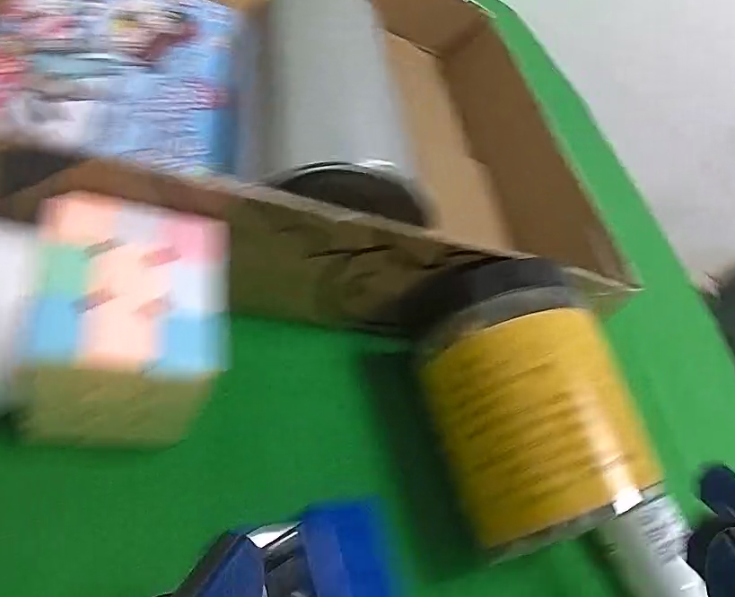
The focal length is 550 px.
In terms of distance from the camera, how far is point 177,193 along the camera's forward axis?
0.163 m

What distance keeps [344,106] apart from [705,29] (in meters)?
1.440

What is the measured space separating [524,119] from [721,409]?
0.346 metres

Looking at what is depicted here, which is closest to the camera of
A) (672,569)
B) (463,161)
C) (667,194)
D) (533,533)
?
(533,533)

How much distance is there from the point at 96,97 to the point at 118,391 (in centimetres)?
12.7

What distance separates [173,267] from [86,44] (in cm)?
14.2

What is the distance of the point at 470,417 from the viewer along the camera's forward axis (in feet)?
0.677

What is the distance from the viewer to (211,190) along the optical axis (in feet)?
0.544

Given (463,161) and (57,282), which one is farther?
(463,161)

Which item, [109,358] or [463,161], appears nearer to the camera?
[109,358]

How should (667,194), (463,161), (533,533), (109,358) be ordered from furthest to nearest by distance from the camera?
(667,194)
(463,161)
(533,533)
(109,358)

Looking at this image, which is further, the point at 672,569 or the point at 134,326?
the point at 672,569

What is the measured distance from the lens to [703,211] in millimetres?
1888

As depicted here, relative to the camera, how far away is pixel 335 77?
0.702 feet

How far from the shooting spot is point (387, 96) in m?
0.220

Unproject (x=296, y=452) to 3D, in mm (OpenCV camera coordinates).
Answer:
(-28, 57, 203)

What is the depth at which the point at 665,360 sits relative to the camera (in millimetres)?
439

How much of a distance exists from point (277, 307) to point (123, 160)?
9.6 centimetres

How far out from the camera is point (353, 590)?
0.516 ft

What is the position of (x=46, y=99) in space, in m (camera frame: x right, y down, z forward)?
(-0.129, -0.080, 0.180)

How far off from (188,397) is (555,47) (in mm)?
1299

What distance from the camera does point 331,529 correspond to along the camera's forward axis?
6.63 inches

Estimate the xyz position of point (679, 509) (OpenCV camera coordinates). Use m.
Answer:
(0.216, 0.146, 0.321)
